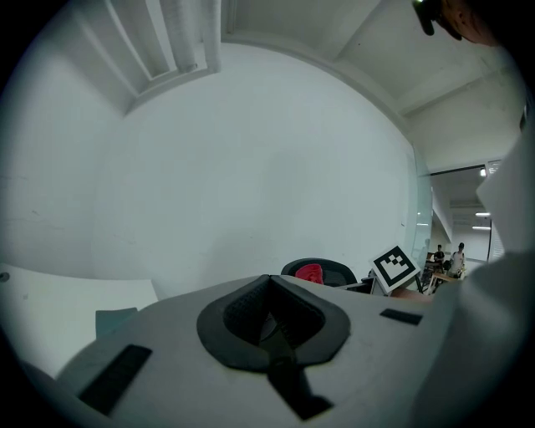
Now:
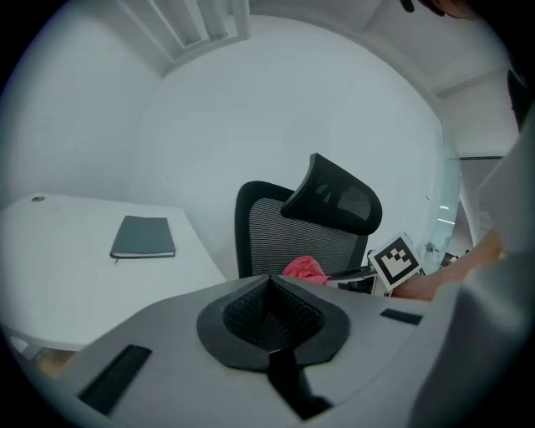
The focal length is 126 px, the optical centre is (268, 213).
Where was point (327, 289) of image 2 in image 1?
on the gripper
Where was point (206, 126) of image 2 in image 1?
[166, 186]
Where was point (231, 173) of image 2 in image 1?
[197, 242]
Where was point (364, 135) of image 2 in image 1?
[338, 183]
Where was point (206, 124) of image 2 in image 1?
[167, 183]
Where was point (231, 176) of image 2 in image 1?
[198, 246]
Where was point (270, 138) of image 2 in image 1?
[238, 200]
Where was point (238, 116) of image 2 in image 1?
[201, 174]
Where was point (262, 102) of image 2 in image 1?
[227, 156]
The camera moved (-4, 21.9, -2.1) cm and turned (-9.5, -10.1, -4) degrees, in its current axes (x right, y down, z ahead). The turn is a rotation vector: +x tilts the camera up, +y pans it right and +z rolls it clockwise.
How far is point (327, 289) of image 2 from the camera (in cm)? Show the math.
Match in image 1: it moves with the camera, so can't triangulate
Estimated depth ≈ 7.6 cm
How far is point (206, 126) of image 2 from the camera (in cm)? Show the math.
Match in image 1: (166, 186)
Lens distortion: too large to triangulate
Estimated depth ≈ 54.4 cm
